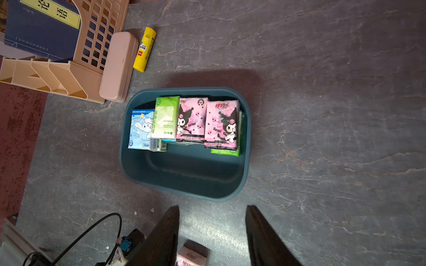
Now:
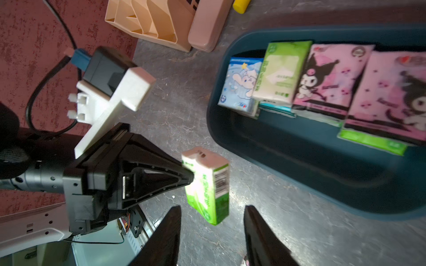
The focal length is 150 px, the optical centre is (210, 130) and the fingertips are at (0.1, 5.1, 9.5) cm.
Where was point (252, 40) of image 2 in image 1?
[146, 96]
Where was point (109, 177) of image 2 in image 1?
out of view
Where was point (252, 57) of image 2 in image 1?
[146, 108]
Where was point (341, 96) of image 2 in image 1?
[198, 129]
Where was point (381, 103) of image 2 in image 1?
[215, 130]
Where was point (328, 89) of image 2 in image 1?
[191, 126]
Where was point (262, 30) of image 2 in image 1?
[148, 90]
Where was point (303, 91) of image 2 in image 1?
[179, 129]
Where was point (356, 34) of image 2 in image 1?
[198, 92]
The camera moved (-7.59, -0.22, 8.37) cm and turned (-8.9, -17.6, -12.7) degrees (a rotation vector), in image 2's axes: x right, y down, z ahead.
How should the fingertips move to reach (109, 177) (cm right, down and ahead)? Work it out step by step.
In image 1: out of view, so can't triangulate
Depth ≈ 12.7 cm
Right of the camera ≈ -8.5 cm
Down from the camera ≈ 3.8 cm
Offset = (right, down, depth) - fingertips = (-8.5, 3.8, 12.7) - (0.1, 5.1, 9.5) = (-8.6, -1.3, 3.2) cm
Between the fingers? no
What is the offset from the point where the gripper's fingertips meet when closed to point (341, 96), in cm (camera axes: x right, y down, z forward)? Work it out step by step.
In image 1: (198, 129)
Lens distortion: small
Without the rotation = (198, 129) rotated by (8.9, 17.6, 12.7) degrees = (248, 108)
Shift in x = 248 - 341 = -93 px
Pixels from centre = 248 - 210 = 38 px
Depth = (focal length · move right - pixels from centre · move ahead) / shift = (150 · (-7.59) - 38 · 8.37) / (-93) = (-1138.5 - 318.06) / (-93) = -1456.56 / (-93) = 15.7 cm
Right of the camera ≈ 13.8 cm
Down from the camera ≈ -3.3 cm
Offset = (right, down, depth) - fingertips = (13.8, -3.3, 15.7) - (0.1, 5.1, 9.5) = (13.7, -8.4, 6.2) cm
Between the fingers? no
